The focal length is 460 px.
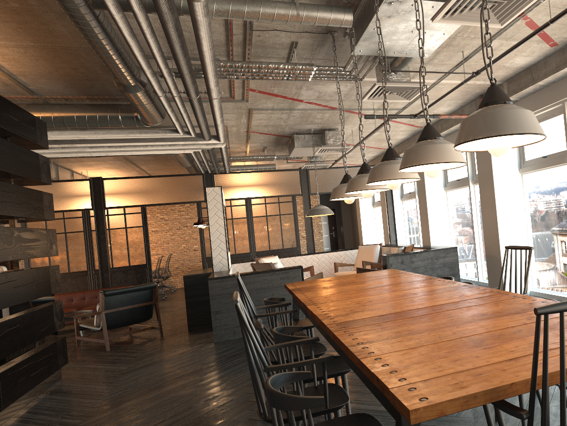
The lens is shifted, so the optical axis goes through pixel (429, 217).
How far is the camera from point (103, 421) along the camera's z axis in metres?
3.52

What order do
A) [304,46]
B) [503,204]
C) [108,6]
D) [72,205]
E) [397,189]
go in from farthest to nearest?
[397,189] → [72,205] → [503,204] → [304,46] → [108,6]

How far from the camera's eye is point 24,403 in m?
4.07

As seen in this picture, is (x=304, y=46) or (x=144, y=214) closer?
(x=304, y=46)

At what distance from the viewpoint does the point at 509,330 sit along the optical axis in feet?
6.38

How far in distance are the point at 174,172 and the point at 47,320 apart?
7.75m

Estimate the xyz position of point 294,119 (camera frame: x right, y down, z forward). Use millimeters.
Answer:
(-2176, -1572, 7391)

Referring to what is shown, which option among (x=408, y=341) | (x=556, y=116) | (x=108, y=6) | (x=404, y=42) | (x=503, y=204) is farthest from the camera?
(x=503, y=204)

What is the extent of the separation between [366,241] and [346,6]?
36.7 ft

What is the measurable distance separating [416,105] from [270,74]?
3089mm

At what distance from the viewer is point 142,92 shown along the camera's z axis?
443cm

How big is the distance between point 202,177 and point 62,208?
249 centimetres

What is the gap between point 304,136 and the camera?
8545mm

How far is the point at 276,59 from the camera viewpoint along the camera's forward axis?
4.79 meters

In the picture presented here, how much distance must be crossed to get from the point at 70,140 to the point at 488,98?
249 inches

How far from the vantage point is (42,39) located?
3842 mm

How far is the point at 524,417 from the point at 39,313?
5063 millimetres

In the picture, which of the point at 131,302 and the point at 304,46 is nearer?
the point at 304,46

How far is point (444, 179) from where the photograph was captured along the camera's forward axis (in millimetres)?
9635

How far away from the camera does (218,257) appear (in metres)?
6.98

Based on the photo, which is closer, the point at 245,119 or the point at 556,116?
the point at 556,116

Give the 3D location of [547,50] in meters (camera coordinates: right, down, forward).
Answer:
(1.35, -1.93, 5.32)

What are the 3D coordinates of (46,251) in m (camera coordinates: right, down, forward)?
(-3.89, 0.34, 4.68)
